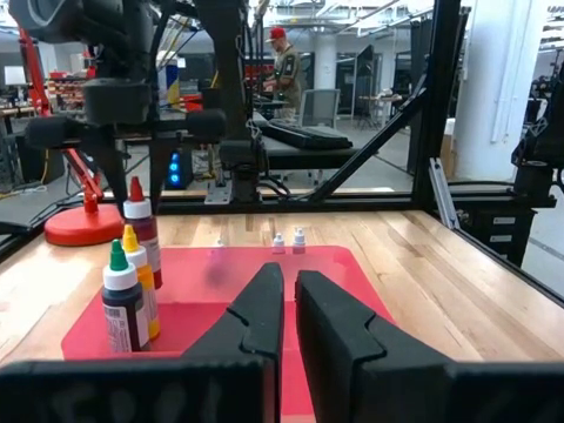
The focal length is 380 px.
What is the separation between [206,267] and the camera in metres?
0.445

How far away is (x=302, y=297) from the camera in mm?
93

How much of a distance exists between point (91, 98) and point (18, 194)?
390.6 cm

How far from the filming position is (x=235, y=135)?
712mm

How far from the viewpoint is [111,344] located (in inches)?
13.67

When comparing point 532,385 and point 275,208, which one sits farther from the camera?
point 275,208

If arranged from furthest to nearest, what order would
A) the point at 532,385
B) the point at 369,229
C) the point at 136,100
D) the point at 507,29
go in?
the point at 507,29 → the point at 369,229 → the point at 136,100 → the point at 532,385

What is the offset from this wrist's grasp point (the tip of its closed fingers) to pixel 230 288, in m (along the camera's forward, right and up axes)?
(0.345, -0.065, -0.072)

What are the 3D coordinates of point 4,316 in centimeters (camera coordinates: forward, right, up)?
(44.5, -34.5, -13.0)

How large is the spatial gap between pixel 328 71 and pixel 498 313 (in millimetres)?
4515

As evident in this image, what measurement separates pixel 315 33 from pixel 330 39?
191 mm

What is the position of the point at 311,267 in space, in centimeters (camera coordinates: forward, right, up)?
(45.3, 3.4, -6.6)

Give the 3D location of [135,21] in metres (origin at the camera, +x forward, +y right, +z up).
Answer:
(0.331, -0.131, 0.169)

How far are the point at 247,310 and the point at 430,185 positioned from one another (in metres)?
0.821

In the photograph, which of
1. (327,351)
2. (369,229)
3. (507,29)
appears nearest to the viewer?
(327,351)

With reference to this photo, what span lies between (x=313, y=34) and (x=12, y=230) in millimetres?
4429

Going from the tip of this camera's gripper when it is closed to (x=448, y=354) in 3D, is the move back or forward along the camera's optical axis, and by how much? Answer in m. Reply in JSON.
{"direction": "forward", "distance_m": 0.282}

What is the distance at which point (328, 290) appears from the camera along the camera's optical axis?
8.7cm

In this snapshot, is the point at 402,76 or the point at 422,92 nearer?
the point at 422,92

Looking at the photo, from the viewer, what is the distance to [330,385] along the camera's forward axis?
7.4cm

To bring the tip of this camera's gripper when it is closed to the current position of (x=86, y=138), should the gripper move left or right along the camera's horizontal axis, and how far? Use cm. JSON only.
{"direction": "left", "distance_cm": 19.1}

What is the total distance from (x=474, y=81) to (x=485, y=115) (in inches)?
13.08

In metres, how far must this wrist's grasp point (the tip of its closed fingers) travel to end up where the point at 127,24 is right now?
0.318

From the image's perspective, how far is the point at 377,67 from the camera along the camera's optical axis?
4.561 metres

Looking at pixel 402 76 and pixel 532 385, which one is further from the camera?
pixel 402 76

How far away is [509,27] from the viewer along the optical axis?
333.4 cm

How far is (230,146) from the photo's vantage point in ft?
2.371
